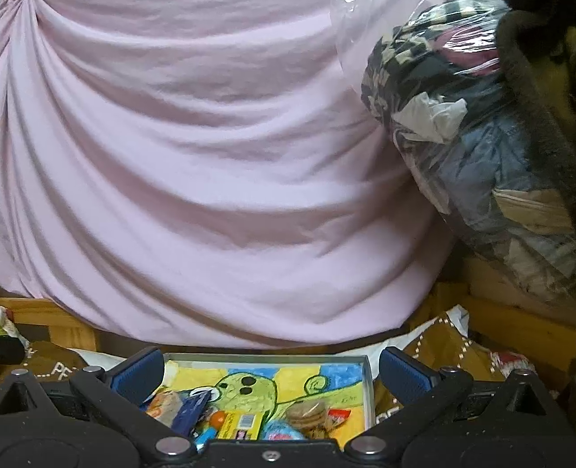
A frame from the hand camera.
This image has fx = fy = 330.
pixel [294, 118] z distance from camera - 62.1 cm
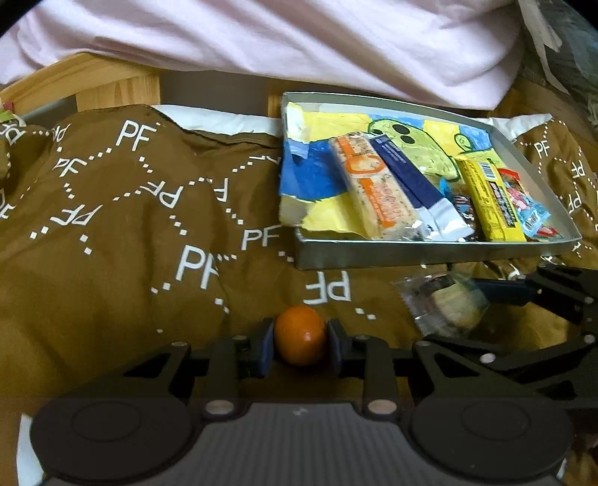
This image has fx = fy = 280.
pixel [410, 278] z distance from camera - 19.6 cm
